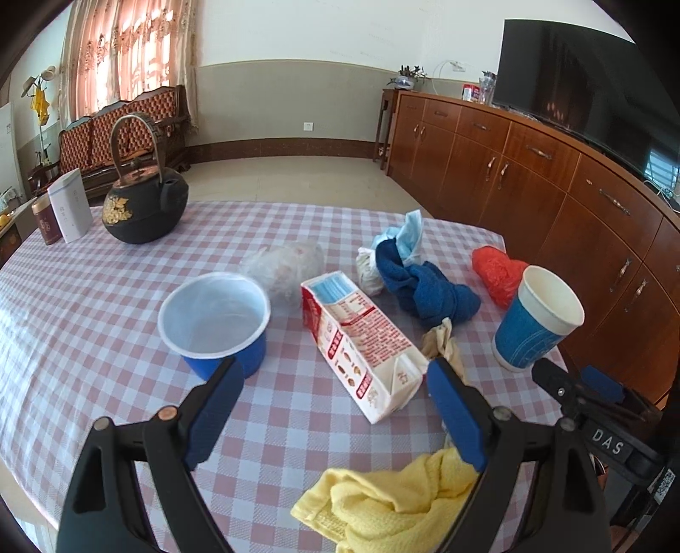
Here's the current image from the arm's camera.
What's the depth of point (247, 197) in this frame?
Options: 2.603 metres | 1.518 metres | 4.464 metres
1.518 metres
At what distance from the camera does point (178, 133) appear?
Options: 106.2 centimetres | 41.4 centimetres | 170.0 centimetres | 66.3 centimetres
170.0 centimetres
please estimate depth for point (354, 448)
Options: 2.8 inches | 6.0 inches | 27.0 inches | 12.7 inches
6.0 inches
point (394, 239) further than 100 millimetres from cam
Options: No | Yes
Yes
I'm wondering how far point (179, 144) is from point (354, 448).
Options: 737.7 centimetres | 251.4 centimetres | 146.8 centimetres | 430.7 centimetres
251.4 centimetres
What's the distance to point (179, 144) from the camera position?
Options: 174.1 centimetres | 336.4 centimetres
174.1 centimetres
